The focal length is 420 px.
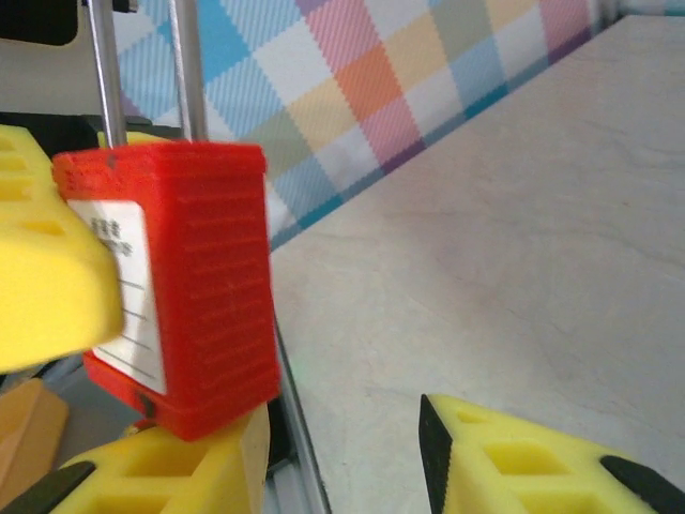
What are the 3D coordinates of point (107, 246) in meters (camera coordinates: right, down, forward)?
(-0.038, -0.002, 0.069)

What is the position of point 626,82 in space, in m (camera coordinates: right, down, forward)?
(0.379, -0.230, 0.546)

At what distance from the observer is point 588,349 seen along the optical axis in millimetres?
339

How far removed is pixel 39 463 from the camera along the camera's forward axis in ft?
1.792

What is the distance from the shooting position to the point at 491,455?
2.72 inches

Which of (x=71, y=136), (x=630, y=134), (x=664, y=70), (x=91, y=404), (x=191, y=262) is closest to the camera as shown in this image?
(x=191, y=262)

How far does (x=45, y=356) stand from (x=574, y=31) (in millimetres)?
893

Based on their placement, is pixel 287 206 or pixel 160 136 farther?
pixel 287 206

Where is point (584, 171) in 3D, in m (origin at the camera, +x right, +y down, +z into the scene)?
(0.281, -0.098, 0.474)

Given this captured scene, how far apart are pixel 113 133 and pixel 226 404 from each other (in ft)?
0.180

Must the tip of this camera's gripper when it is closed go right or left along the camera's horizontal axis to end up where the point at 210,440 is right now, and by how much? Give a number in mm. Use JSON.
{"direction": "left", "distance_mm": 23}

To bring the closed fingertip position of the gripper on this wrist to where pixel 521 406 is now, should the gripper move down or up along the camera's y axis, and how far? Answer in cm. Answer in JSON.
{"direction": "down", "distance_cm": 8.3}

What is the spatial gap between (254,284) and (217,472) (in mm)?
28

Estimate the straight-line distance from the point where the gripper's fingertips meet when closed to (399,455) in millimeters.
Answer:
297

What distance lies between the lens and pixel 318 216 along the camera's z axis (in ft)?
2.458

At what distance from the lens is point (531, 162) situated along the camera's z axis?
530 mm

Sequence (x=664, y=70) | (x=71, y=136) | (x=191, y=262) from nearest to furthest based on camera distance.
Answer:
(x=191, y=262) → (x=71, y=136) → (x=664, y=70)

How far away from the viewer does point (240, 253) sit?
66 millimetres

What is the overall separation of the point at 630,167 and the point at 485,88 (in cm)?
34.3

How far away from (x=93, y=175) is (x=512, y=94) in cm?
71.5

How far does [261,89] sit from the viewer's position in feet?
2.008

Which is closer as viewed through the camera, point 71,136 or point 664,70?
point 71,136

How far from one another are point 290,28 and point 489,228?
15.23 inches

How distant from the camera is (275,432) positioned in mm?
426

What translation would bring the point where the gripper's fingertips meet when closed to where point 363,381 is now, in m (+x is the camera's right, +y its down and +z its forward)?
(0.025, 0.089, 0.332)

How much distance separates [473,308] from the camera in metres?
0.421

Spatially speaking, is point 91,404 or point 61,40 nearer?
point 61,40
